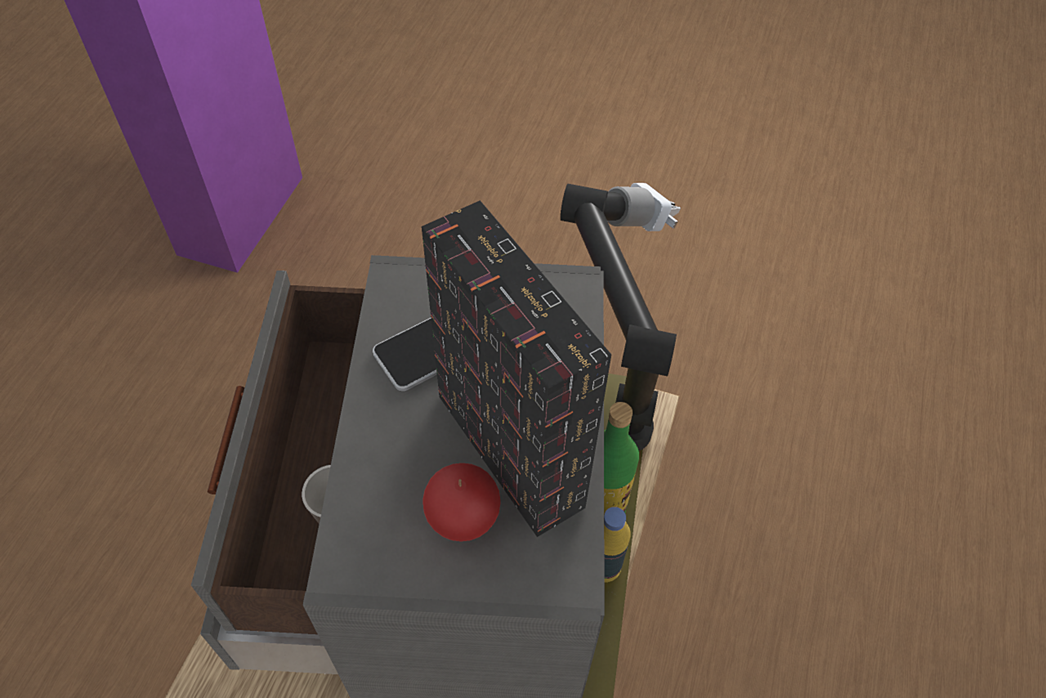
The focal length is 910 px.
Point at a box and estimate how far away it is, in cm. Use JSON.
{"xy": [514, 364], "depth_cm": 73.0}
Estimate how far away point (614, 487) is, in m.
1.294
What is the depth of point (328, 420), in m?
1.157
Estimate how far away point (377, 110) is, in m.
3.253
